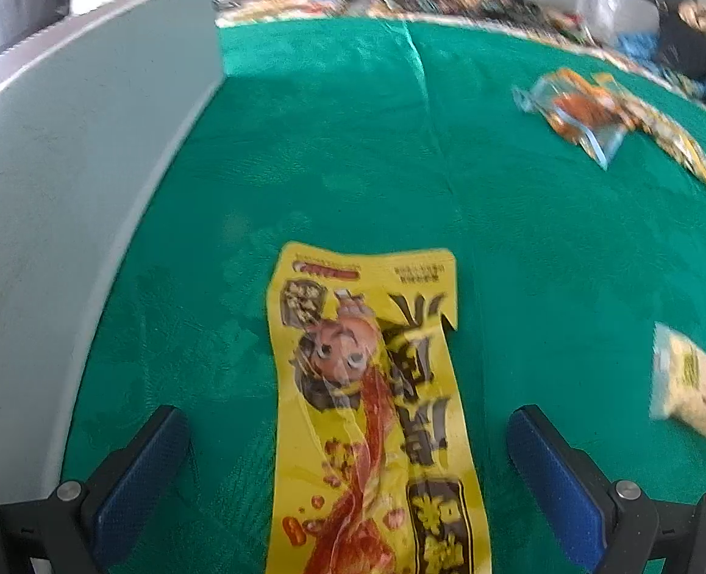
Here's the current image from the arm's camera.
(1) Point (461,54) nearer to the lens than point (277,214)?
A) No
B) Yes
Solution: A
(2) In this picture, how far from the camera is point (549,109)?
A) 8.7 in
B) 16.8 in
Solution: A
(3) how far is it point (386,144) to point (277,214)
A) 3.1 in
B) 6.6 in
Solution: A
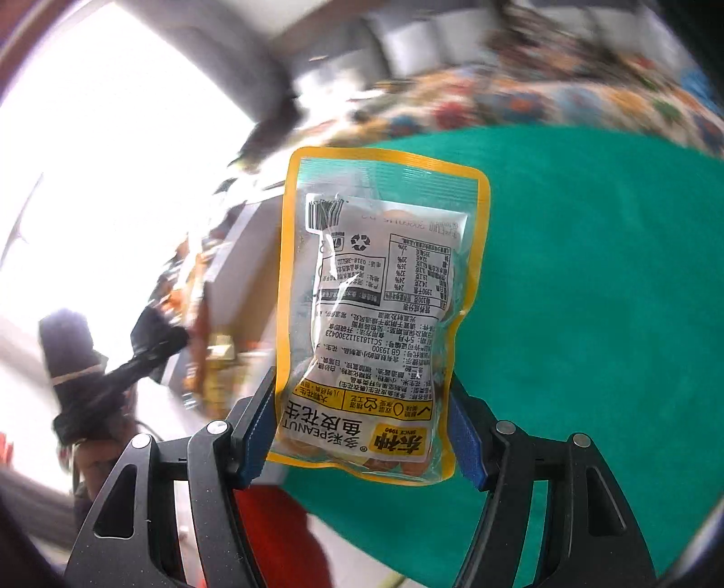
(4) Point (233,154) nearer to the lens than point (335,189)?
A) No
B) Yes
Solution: A
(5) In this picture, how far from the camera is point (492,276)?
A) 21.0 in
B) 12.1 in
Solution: B
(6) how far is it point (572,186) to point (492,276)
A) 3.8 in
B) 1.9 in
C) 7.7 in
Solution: C
